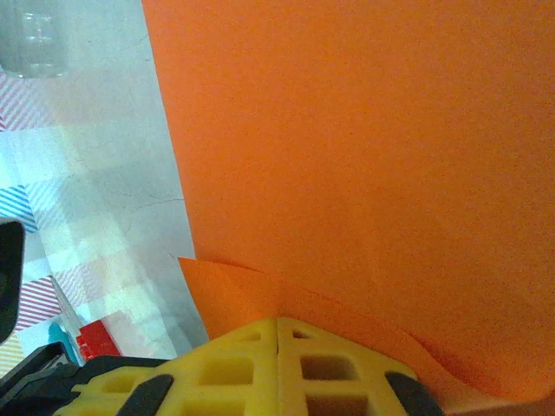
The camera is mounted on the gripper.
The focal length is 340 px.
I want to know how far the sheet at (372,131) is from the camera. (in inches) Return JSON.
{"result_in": 2.2}

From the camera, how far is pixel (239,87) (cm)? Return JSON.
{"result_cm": 7.6}

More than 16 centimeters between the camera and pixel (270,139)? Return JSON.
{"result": false}

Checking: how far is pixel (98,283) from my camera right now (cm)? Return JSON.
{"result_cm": 27.2}

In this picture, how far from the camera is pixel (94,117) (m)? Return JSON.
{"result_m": 0.159}

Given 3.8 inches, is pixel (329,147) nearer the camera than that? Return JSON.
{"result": true}

